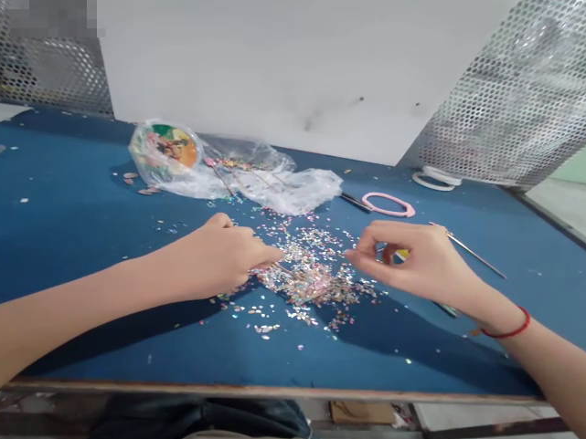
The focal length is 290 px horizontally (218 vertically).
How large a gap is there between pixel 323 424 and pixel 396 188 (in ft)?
3.235

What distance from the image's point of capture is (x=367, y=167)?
673 millimetres

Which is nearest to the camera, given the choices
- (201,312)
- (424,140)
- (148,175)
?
(201,312)

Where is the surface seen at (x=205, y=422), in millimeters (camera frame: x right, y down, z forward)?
(-120, 369, 352)

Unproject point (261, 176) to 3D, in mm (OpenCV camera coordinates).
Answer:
(-55, -93, 493)

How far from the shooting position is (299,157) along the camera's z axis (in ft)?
2.134

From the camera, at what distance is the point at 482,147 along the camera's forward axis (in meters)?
0.720

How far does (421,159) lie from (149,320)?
2.388ft

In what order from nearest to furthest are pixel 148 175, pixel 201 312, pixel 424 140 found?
pixel 201 312
pixel 148 175
pixel 424 140

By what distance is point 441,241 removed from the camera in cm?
25.2

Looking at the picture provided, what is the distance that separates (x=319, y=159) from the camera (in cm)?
64.9

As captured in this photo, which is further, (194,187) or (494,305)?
(194,187)

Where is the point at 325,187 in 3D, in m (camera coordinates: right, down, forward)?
(0.045, -0.061, 0.436)

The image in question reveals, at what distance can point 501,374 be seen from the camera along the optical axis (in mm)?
264

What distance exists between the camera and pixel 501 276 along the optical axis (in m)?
0.416

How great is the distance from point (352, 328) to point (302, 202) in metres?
0.243

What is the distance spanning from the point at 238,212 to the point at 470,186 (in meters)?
0.575

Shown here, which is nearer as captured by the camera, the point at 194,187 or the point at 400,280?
the point at 400,280

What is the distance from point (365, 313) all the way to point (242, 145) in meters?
0.462

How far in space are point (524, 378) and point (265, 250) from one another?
0.937ft

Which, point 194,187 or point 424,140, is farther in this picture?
point 424,140

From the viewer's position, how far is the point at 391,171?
2.258ft

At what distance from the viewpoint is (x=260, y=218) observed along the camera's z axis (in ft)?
1.298
